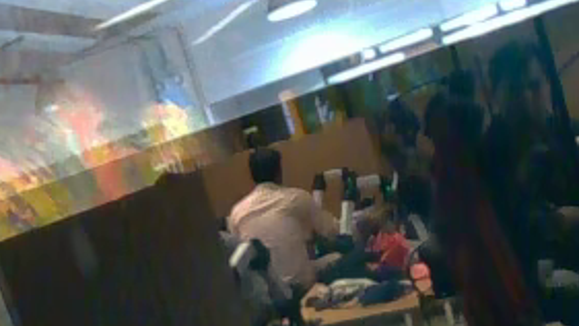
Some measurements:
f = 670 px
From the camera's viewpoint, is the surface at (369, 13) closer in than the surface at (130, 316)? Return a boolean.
true
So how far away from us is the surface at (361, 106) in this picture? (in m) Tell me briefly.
The range from the camera to the surface at (361, 106) is 0.702 meters.
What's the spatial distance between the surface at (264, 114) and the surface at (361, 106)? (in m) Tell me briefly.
The real-world distance between the surface at (264, 114) and the surface at (361, 106) is approximately 0.104 meters.
